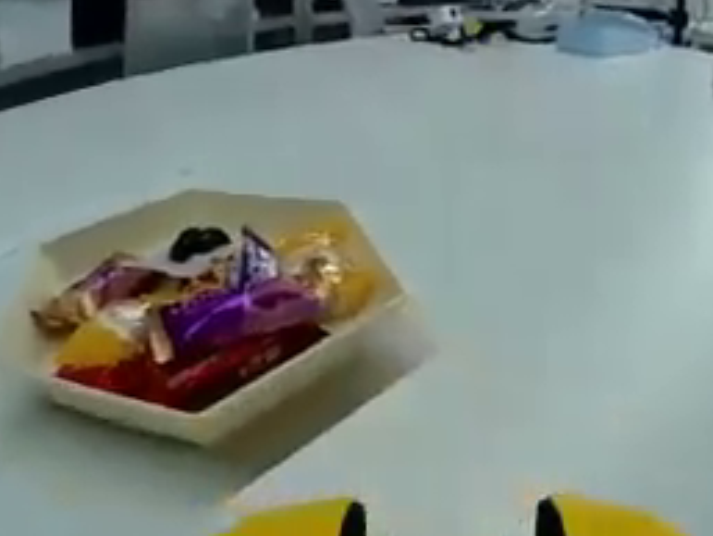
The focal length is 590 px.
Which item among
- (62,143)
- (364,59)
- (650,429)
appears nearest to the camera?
(650,429)

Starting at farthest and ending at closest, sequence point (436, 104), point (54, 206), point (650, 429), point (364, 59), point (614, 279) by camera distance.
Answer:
point (364, 59) > point (436, 104) > point (54, 206) > point (614, 279) > point (650, 429)

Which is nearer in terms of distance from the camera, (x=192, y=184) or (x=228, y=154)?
(x=192, y=184)

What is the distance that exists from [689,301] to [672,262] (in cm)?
5.0

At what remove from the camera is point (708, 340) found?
0.266 meters

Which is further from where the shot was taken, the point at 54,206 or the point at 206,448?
the point at 54,206

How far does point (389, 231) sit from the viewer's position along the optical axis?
1.278ft

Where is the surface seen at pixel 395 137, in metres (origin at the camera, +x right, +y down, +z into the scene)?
(0.038, -0.133, 0.587)

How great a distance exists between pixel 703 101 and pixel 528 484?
2.792 ft

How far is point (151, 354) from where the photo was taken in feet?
0.770

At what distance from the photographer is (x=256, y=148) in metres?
0.559

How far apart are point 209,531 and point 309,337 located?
10.3 centimetres

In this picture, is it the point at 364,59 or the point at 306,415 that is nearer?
the point at 306,415

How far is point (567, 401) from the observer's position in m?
0.238

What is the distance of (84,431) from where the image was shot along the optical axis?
0.229 metres

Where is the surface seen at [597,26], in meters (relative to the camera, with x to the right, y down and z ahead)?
(0.526, -0.540, 1.145)

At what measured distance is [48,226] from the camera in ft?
1.361

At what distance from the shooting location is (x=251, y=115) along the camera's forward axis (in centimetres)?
68.5

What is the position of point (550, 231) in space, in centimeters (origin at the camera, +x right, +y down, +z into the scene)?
(13.2, -2.4, 38.3)

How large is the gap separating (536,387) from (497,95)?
1.969ft

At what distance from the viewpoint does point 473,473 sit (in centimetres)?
20.7

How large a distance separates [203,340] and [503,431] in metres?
0.128

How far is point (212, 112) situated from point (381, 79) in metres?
0.296
